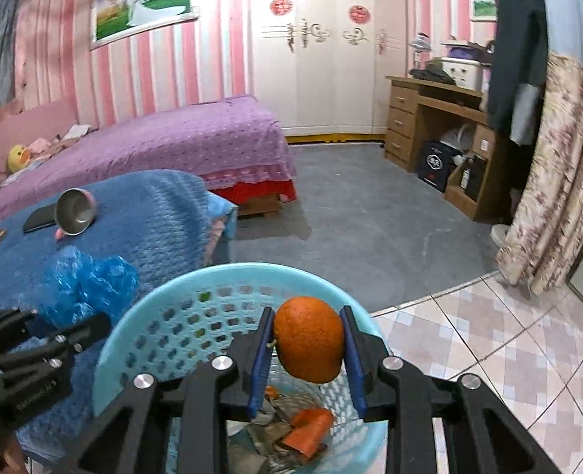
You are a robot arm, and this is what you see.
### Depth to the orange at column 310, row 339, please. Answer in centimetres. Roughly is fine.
9

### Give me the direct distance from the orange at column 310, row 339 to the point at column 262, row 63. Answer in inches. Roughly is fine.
98

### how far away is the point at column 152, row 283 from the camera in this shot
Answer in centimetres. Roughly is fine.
31

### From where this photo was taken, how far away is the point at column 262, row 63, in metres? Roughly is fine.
2.00

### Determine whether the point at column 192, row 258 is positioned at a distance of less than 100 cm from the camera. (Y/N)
Y

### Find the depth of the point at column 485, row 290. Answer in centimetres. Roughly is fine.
85

